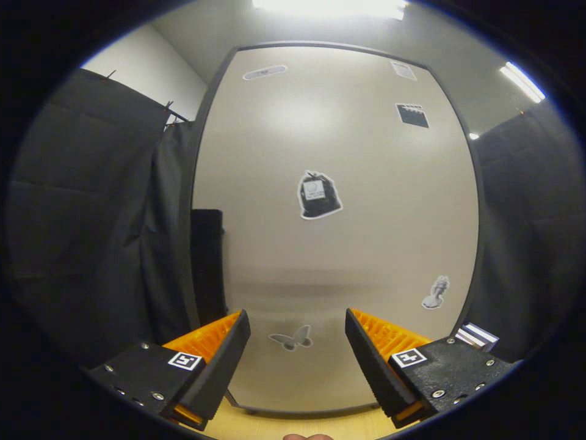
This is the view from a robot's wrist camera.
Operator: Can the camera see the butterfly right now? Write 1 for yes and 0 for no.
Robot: 1
